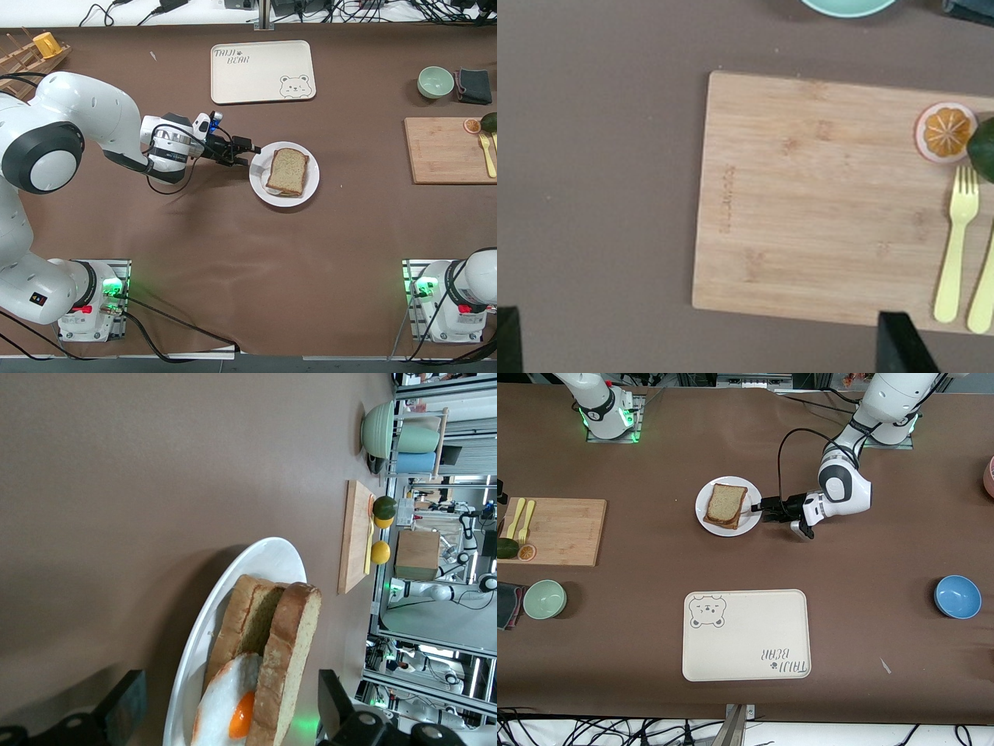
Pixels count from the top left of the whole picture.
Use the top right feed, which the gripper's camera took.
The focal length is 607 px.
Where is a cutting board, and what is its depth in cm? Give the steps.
Pixel: (866, 196)
Endpoints: (866, 323), (888, 88)
Size in the image = √((888 - 866)² + (323 - 88)²) = 236 px
Actual size ≈ 23.4 cm
Distance from the camera = focal length × actual size / size in the image = 607 × 23.4 / 236 = 60.2 cm
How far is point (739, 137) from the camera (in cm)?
56.1
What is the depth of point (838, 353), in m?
0.616
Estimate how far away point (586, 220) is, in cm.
59.8
